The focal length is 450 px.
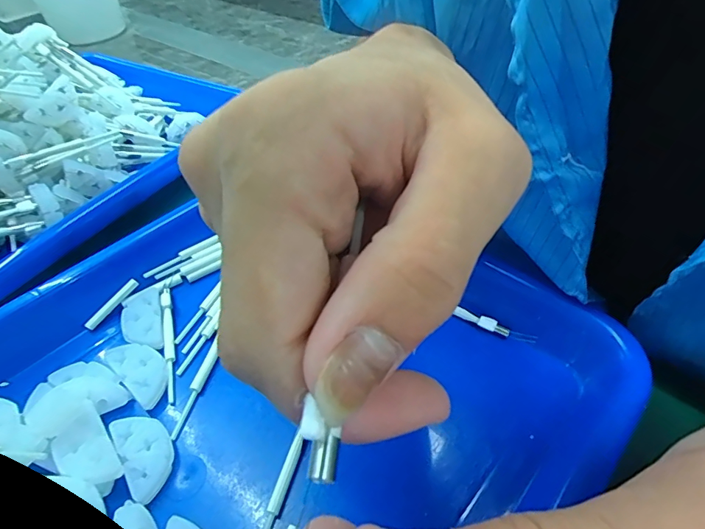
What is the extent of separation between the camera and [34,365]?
22.3 centimetres

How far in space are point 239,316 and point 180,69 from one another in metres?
2.351

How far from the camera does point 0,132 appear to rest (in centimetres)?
26.3

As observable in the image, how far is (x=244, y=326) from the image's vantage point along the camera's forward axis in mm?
84

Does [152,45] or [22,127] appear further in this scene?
[152,45]

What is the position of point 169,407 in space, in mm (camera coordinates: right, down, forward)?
(-83, 65, 204)

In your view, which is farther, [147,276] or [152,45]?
[152,45]

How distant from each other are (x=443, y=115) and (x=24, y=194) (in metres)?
0.281

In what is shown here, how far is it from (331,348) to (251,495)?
0.415ft

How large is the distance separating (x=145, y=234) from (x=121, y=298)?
0.038m

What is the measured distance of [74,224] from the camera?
268mm

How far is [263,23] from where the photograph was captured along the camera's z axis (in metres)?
2.513

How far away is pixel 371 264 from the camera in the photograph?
0.276 ft

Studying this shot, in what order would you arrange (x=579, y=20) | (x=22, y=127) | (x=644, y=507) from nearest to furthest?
(x=644, y=507) < (x=579, y=20) < (x=22, y=127)

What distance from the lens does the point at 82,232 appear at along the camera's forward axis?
10.98 inches

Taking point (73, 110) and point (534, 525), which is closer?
point (534, 525)

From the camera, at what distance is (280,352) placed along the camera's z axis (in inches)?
3.29

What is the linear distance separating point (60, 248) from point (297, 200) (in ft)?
0.822

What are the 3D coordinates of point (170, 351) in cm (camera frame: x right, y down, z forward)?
(-9.1, 4.4, 22.3)

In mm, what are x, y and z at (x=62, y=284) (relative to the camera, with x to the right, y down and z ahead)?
(-150, 10, 230)

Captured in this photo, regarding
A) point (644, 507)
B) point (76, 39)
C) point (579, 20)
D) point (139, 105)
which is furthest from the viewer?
point (76, 39)

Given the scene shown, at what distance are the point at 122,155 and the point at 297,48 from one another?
2.220 meters

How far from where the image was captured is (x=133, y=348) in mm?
219
